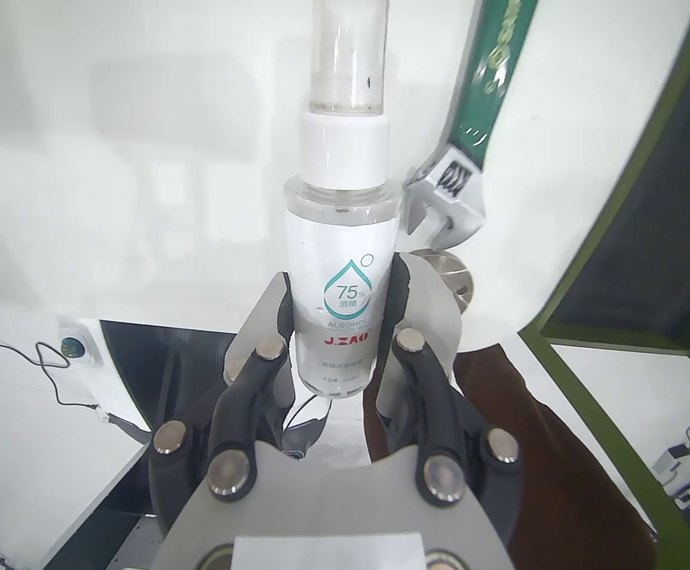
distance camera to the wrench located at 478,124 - 11.6cm
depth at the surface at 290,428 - 70.9cm
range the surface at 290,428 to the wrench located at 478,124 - 75.6cm
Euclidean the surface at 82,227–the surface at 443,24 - 20.0cm
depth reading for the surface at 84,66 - 10.7cm
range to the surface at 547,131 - 12.3cm
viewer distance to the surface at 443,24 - 10.3cm
